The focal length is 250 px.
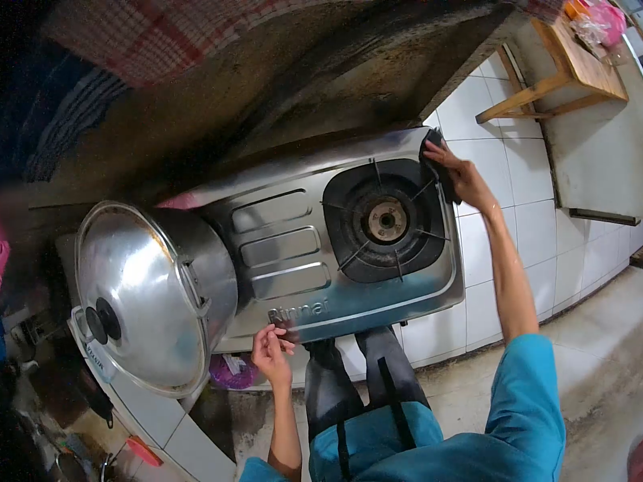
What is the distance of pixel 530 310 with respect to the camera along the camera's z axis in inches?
10.97

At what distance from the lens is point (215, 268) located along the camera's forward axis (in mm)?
361

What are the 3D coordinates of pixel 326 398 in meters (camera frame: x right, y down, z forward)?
(0.002, 0.468, 0.625)

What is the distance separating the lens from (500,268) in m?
0.332

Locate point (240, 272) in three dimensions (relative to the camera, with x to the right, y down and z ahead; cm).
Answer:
(-16.7, 6.4, 48.4)

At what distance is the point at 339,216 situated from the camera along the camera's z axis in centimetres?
44.6

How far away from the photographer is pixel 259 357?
0.421m

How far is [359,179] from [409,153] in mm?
117

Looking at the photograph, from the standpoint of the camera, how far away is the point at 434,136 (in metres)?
0.406

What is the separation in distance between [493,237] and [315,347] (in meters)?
0.840

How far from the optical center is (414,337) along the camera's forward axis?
1194 mm

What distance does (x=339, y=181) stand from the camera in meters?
0.436

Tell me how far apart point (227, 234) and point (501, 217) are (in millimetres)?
513

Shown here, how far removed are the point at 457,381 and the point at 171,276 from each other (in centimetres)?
135.7

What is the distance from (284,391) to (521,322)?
0.438 meters

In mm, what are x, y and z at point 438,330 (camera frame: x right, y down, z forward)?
(620, 489, 1163)

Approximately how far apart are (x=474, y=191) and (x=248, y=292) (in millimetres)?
475

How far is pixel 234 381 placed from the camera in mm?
1104
